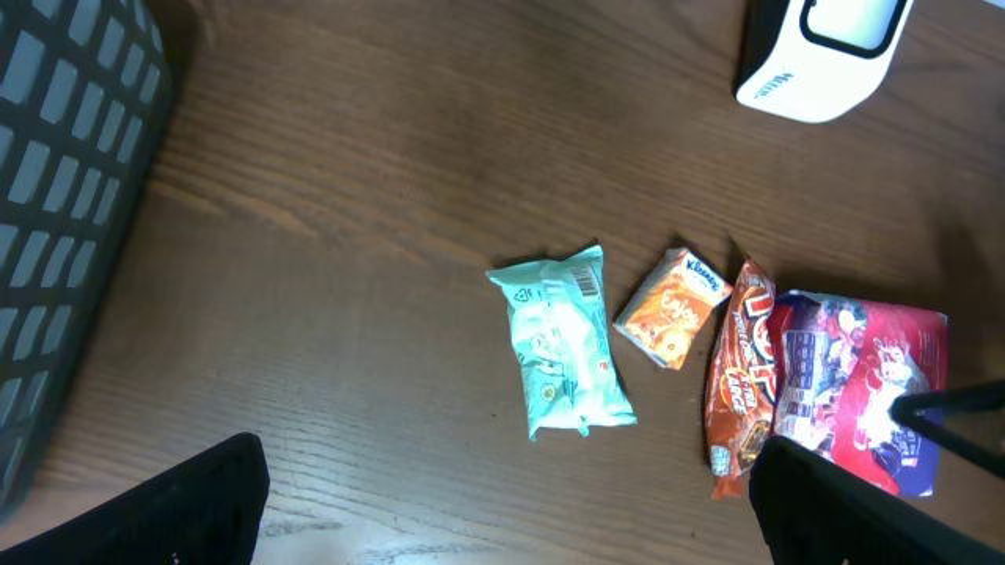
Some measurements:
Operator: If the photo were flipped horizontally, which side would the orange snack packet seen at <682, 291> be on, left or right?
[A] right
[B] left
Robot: [B] left
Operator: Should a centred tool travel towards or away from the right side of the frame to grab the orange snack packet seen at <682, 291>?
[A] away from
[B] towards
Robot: [B] towards
